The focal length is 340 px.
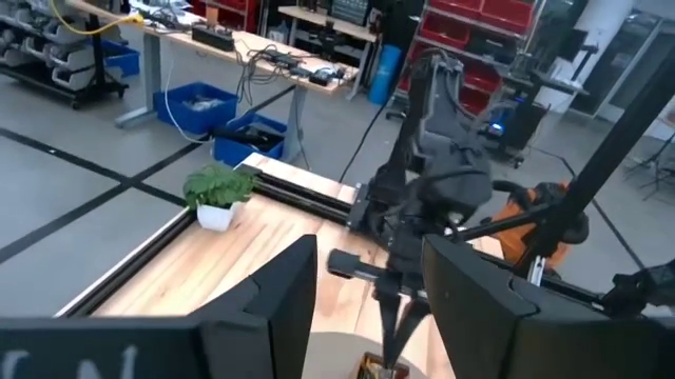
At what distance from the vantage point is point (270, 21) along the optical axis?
4.43 m

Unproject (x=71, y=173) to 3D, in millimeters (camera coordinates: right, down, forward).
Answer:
(-1578, -115, 1981)

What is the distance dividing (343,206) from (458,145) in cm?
55.5

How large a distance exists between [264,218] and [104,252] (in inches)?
49.51

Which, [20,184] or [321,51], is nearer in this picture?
[20,184]

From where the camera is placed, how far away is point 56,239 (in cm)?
158.4

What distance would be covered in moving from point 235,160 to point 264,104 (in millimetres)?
1178

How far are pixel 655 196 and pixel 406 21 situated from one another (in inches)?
152.86

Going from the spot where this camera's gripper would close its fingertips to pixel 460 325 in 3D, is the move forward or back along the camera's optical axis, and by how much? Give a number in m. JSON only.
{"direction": "back", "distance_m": 0.030}

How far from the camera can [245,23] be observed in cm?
442.5

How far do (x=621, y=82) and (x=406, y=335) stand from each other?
5357 mm

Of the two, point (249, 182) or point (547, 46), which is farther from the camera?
point (547, 46)

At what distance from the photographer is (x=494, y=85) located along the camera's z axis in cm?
407.2

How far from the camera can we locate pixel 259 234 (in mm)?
738

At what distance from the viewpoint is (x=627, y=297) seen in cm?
75.8

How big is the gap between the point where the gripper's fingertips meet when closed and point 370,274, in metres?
0.27

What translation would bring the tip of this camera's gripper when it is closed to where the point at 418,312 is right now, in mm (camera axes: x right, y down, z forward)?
(68, 102, 234)

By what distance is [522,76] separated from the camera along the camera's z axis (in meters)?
3.61

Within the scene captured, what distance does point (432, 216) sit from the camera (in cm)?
36.5

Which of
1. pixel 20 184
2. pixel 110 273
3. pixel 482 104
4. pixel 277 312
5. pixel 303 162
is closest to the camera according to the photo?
pixel 277 312

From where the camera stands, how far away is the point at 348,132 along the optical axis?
359.2cm

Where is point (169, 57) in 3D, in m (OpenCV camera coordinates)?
(-1.461, -1.158, 2.895)

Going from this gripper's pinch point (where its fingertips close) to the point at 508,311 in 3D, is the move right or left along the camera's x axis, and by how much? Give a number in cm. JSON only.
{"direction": "right", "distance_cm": 2.0}

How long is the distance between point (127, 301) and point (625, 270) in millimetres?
3453

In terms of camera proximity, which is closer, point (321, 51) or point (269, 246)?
point (269, 246)

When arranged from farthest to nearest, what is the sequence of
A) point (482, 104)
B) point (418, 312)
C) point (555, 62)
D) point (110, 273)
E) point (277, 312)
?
point (482, 104) > point (555, 62) > point (110, 273) > point (418, 312) > point (277, 312)

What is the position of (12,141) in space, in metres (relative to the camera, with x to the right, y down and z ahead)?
(-2.009, -0.313, 2.071)
